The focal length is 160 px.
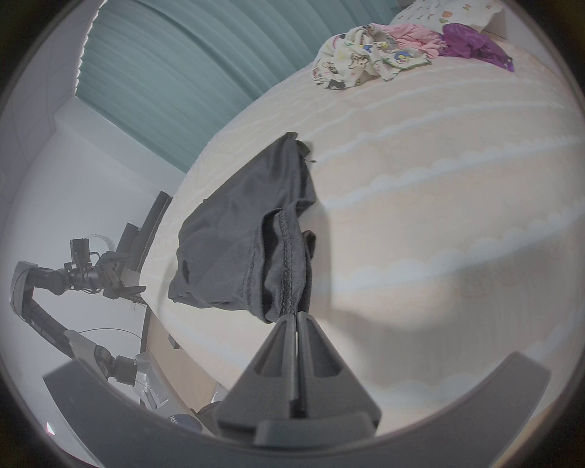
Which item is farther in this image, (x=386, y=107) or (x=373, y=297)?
(x=386, y=107)

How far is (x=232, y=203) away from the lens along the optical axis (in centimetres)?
21.2

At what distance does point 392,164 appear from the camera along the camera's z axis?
12.5 cm

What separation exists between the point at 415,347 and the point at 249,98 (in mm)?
1874

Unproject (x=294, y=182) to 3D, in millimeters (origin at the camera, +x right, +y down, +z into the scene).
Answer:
(3, -59, 176)

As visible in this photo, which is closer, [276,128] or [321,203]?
[321,203]

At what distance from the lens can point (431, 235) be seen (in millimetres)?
86

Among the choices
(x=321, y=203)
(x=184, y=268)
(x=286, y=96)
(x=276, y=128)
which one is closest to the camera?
(x=321, y=203)

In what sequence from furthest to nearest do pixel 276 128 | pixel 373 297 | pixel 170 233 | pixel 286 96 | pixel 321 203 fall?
pixel 170 233 > pixel 286 96 > pixel 276 128 > pixel 321 203 > pixel 373 297

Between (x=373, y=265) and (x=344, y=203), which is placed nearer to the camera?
(x=373, y=265)

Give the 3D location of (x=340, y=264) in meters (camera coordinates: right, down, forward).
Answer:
(0.037, 0.024, 0.119)

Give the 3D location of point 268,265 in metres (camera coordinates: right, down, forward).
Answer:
(-0.020, 0.026, 0.131)

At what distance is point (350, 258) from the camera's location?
0.116 m

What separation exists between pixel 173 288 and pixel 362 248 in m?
0.321

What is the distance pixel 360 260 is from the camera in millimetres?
111

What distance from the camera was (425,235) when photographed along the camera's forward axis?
0.088 meters

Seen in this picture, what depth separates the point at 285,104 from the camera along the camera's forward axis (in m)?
0.407

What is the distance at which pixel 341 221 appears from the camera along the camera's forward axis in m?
0.135

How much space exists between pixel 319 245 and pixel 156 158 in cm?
284.8

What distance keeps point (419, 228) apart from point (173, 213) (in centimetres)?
92.6

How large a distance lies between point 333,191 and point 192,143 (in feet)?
7.804

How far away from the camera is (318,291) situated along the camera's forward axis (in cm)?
11.9

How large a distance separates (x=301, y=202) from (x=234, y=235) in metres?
0.093
